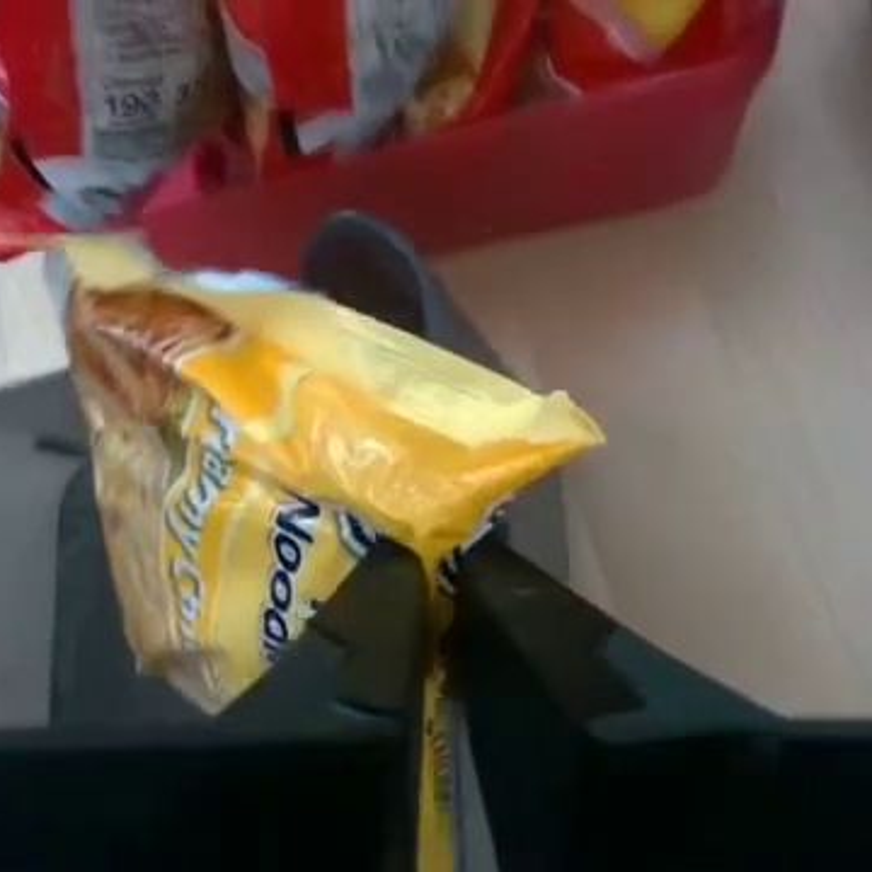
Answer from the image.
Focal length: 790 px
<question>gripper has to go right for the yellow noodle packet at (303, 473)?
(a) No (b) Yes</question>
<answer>a</answer>
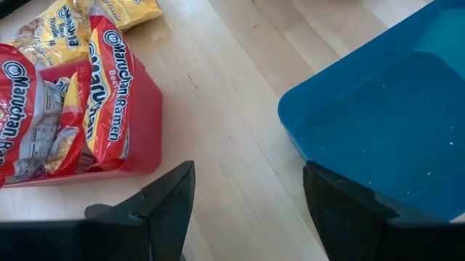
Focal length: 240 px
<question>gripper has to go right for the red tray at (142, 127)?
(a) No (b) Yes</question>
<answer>a</answer>
